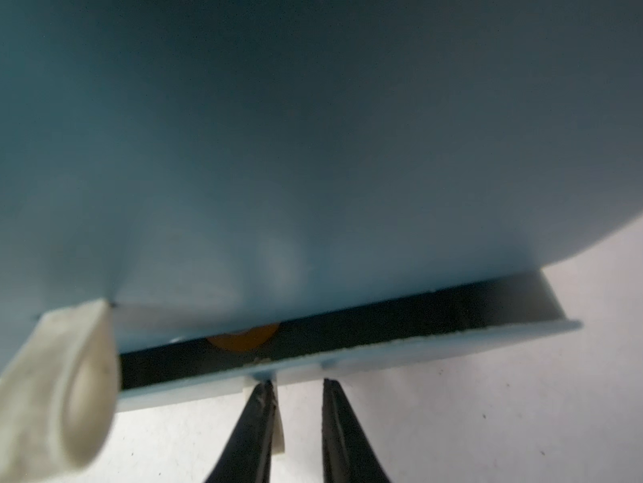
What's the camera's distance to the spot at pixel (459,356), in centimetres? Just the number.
12.8
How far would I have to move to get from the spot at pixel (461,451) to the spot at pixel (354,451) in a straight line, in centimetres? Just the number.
7.9
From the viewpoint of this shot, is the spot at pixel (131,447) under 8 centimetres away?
no
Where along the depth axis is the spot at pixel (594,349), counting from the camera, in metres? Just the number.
0.124
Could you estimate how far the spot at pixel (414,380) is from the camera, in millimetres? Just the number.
130
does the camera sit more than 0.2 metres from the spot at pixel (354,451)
no
